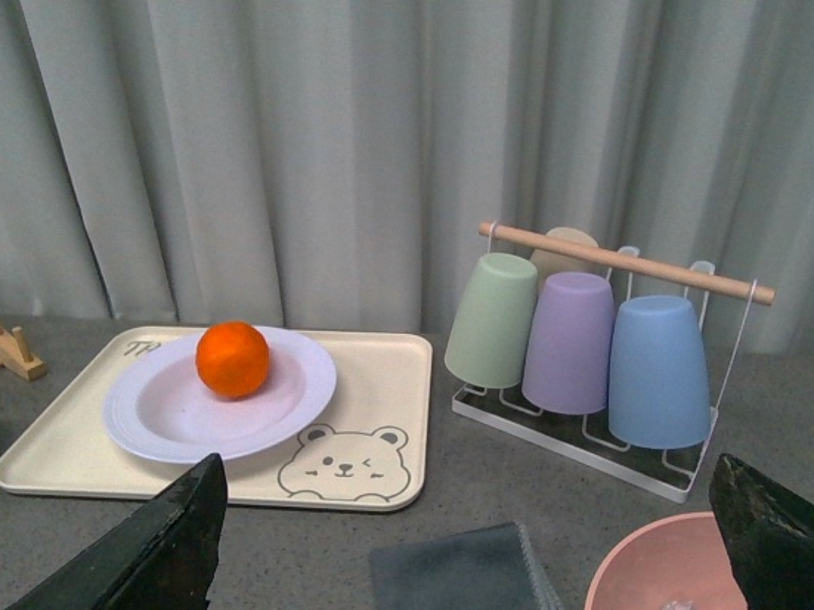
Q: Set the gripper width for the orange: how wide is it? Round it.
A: 3 inches
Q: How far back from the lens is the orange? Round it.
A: 23 inches
